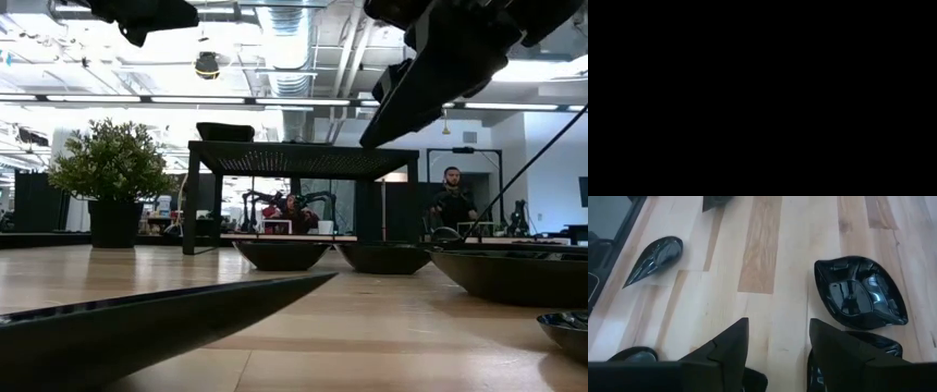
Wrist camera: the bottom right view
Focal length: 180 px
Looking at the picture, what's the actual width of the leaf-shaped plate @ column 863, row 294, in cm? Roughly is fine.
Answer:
Close to 9 cm.
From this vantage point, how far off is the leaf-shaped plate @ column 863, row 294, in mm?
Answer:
I'd say 196 mm.
